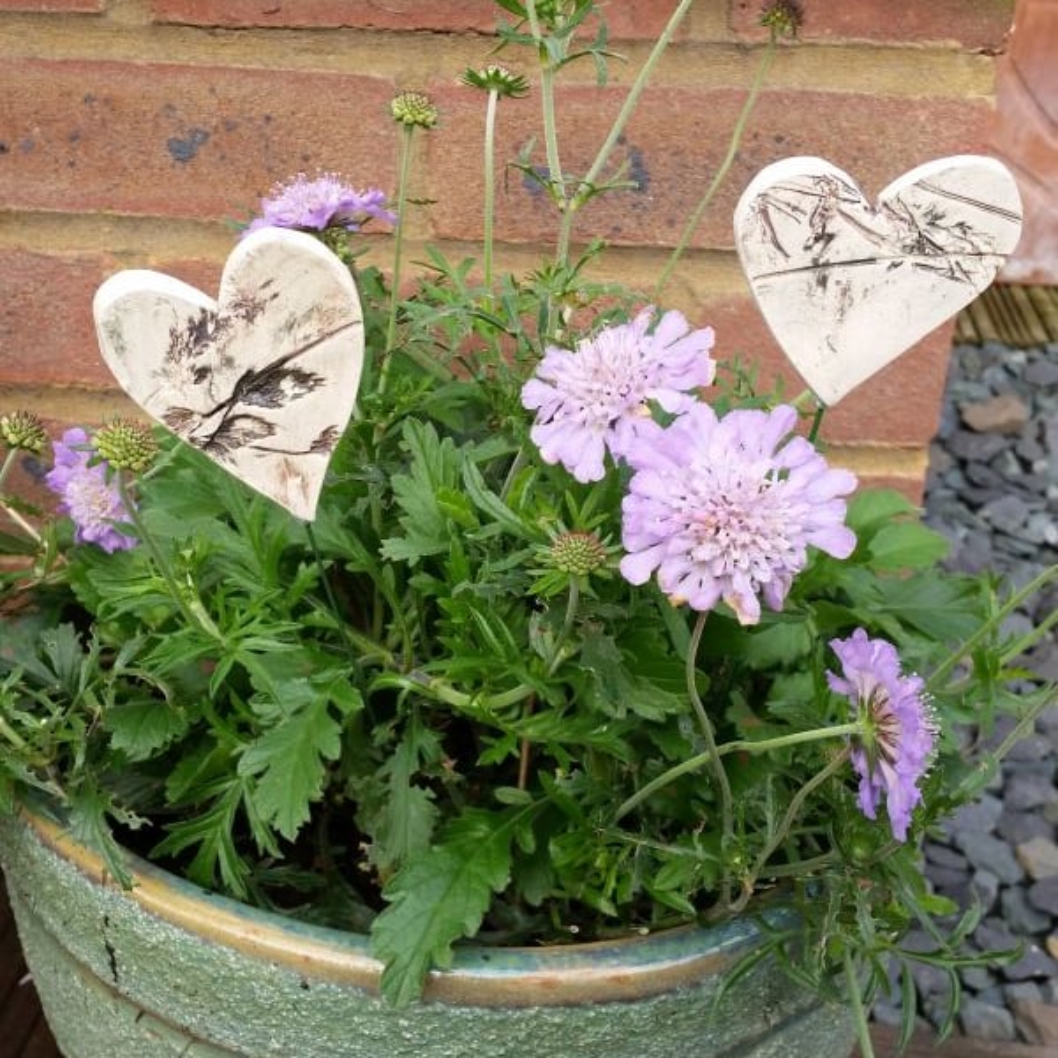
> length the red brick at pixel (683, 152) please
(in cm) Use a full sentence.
The span of the red brick at pixel (683, 152) along its longest direction is 20.5 cm.
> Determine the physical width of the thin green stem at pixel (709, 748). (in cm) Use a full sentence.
The breadth of the thin green stem at pixel (709, 748) is about 0.2 cm.
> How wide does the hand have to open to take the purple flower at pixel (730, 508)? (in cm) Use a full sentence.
The width of the purple flower at pixel (730, 508) is 5.9 cm.
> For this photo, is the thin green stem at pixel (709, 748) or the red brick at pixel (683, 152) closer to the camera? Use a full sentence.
Depth-wise, of the thin green stem at pixel (709, 748) and the red brick at pixel (683, 152), the nearer is the thin green stem.
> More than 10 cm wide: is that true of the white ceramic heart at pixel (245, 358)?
No
